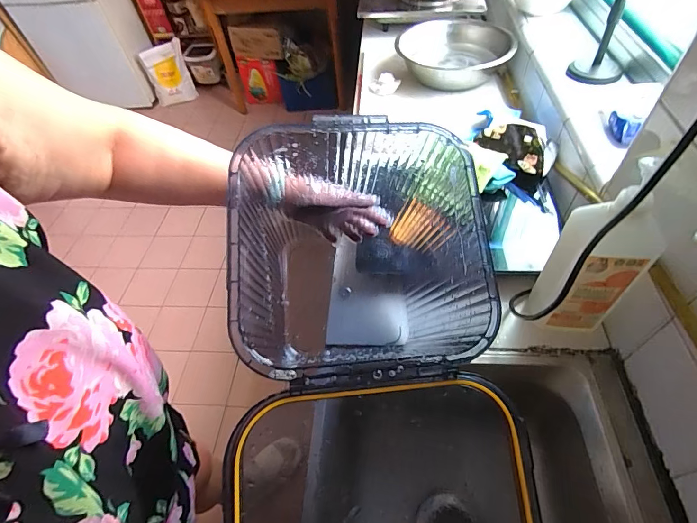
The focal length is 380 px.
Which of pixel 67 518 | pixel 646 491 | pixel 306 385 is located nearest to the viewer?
pixel 67 518

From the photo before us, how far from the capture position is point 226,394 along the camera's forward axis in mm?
1427

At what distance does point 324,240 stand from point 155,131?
0.308 m

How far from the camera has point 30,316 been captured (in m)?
0.227

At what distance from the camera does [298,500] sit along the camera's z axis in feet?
3.737

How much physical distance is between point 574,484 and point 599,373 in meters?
0.182

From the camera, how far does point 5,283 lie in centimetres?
22.0

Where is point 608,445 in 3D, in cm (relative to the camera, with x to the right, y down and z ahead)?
(34.9, 24.6, 49.6)

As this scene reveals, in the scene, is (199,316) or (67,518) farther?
(199,316)

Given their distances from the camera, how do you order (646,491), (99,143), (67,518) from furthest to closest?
(646,491) → (99,143) → (67,518)

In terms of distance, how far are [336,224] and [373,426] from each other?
39.6cm

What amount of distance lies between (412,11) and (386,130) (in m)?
1.147

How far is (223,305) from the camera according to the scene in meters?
1.627

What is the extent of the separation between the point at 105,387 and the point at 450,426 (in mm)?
583

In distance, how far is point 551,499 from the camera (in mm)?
586

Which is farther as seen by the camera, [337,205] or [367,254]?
[367,254]

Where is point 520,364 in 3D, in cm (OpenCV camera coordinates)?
(26.1, 15.6, 56.4)

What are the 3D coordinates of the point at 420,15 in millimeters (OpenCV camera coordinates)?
(242, -828, 1241)

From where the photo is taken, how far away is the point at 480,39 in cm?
111.4

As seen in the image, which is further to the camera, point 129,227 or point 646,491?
point 129,227

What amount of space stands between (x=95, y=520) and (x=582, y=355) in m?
0.614

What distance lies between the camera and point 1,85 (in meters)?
0.258

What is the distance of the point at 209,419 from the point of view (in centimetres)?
137.2
